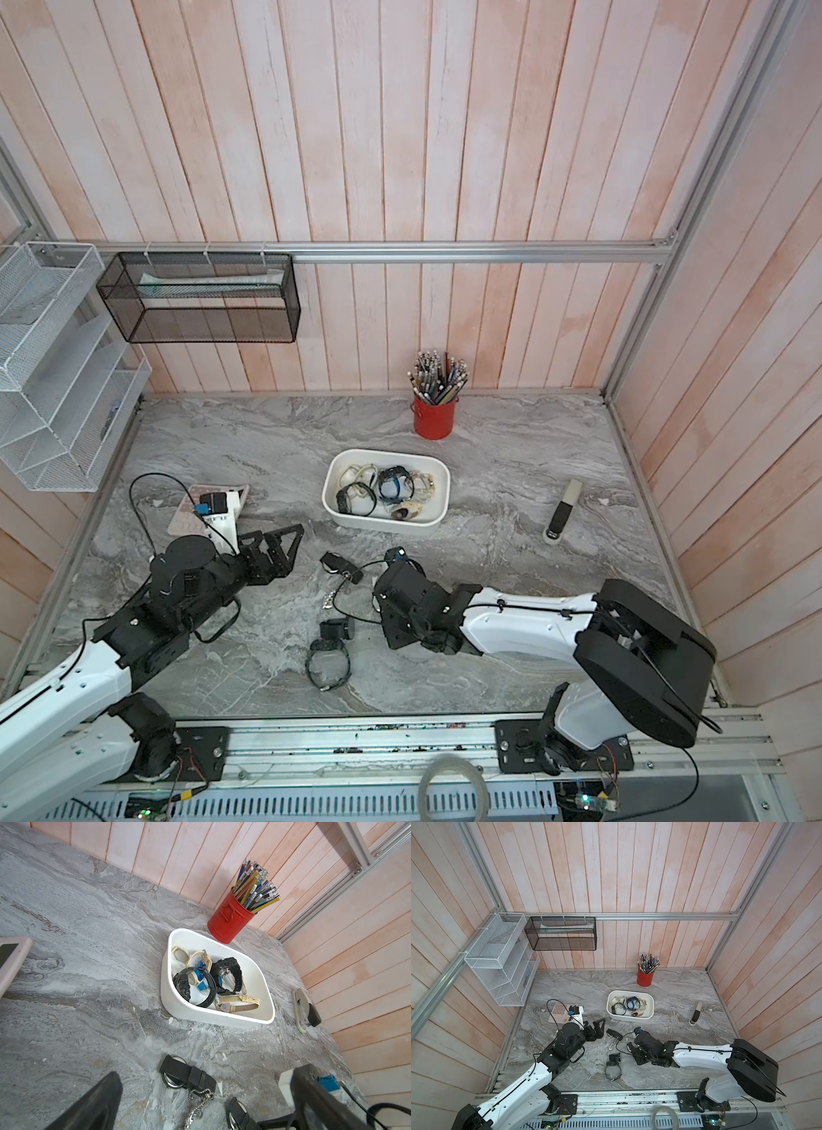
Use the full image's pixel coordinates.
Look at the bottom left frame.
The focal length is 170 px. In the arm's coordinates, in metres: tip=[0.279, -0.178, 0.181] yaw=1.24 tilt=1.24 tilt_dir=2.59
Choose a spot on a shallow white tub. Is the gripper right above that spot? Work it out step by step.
Shallow white tub: at (198, 1014)
Spot straight below the gripper: (129, 1109)
Gap right in the picture ≈ 0.062 m
Gap up in the picture ≈ 0.113 m
Picture right, in the arm's axes = (cos(yaw), sin(yaw)) = (cos(1.24), sin(1.24)) = (0.325, 0.946)
Picture up, in the arm's axes = (-sin(yaw), cos(yaw)) = (-0.946, 0.325)
Move = gap right * picture right + gap up * picture up = 0.062 * (0.325, 0.946) + 0.113 * (-0.946, 0.325) = (-0.087, 0.095) m
New position = tip + move = (0.279, -0.178) + (-0.087, 0.095) = (0.192, -0.083) m
Distance to move = sqrt((-0.087)^2 + 0.095^2) = 0.129 m
Lined up (within 0.02 m)? 0.129 >= 0.02, so no
